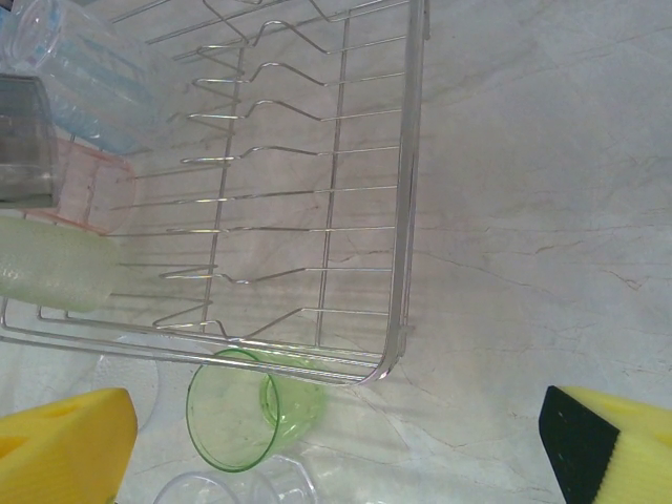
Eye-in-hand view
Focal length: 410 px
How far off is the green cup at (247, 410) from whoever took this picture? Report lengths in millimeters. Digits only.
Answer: 339
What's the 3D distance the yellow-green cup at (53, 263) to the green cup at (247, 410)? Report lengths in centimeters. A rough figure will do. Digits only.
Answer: 21
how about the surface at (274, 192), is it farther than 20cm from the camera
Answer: Yes.
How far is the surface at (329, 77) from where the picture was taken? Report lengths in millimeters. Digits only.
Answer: 369
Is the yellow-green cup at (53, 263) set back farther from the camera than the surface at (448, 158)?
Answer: Yes.
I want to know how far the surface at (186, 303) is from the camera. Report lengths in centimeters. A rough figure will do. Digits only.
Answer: 39
